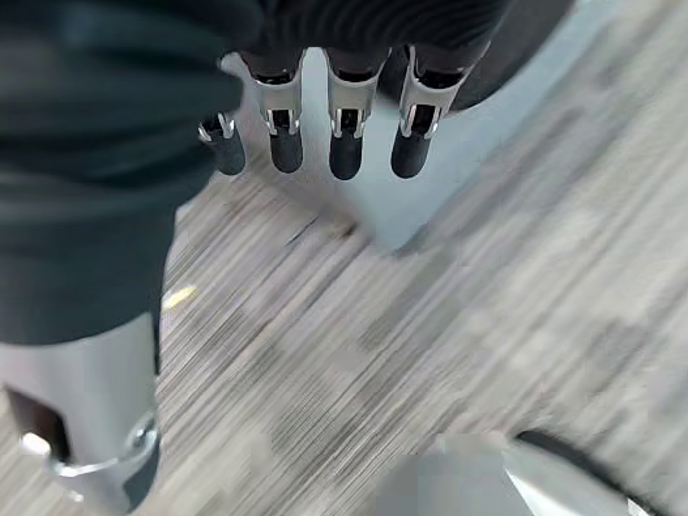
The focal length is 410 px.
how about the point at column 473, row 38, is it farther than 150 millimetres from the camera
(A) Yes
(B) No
B

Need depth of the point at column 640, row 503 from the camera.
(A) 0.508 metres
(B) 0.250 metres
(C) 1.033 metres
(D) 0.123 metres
A

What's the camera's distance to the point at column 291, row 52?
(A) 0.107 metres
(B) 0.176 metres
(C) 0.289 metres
A

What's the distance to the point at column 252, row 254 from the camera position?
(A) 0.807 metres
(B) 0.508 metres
A

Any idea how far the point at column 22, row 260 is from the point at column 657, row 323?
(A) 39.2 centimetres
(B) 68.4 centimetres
B

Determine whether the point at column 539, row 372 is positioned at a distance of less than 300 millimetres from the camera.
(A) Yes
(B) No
B

